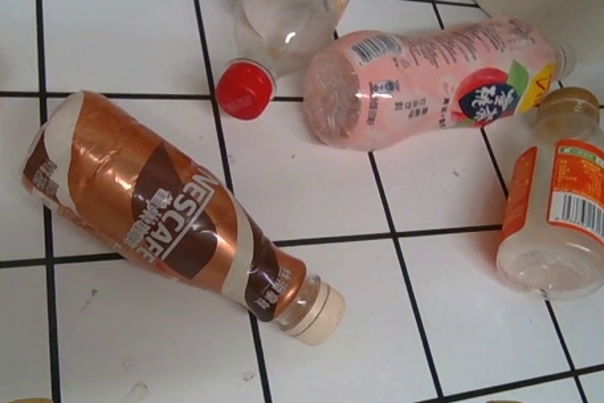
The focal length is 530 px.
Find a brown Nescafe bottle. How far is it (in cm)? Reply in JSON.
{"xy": [172, 212], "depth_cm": 22.8}
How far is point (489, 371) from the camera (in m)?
0.31
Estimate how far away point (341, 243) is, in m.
0.31
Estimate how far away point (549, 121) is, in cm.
34.8
